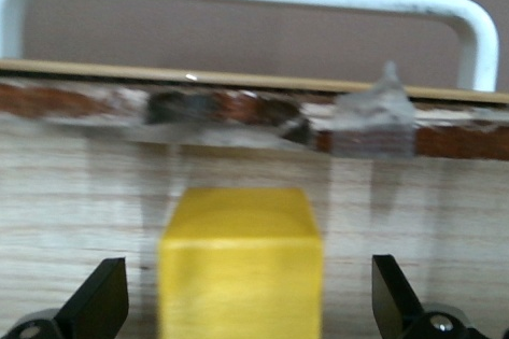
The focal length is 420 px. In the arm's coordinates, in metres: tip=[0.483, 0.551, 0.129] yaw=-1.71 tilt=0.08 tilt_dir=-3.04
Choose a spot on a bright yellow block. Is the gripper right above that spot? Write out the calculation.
Bright yellow block: at (239, 248)
Going straight down, the gripper lands at: (249, 264)
Gap right in the picture ≈ -0.001 m
Gap up in the picture ≈ 0.028 m
Picture right, in the arm's axes = (cos(yaw), sin(yaw)) = (cos(-1.71), sin(-1.71)) = (-0.139, -0.990)
Picture up, in the arm's axes = (-sin(yaw), cos(yaw)) = (0.990, -0.139)
Move = gap right * picture right + gap up * picture up = -0.001 * (-0.139, -0.990) + 0.028 * (0.990, -0.139) = (0.028, -0.003) m
New position = tip + move = (0.483, 0.551) + (0.028, -0.003) = (0.511, 0.548) m
Length of the move = sqrt(0.028^2 + (-0.003)^2) = 0.028 m
Lined up (within 0.02 m)? 0.028 >= 0.02, so no
